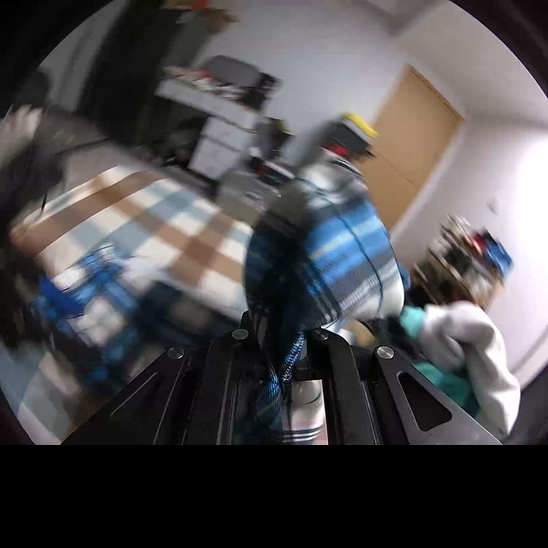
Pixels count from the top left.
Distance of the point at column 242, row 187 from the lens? 1.33 m.
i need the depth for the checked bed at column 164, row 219 0.40 m.
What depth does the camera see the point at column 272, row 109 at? 1.63 m.
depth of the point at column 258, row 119 1.42 m.
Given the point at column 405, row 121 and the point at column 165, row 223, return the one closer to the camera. The point at column 165, row 223.
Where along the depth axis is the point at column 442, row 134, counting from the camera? 1.56 m.
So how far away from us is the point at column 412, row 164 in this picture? 1.76 m.
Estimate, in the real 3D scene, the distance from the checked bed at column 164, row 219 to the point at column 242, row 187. 0.97 m.
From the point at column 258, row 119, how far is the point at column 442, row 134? 1.90 m.
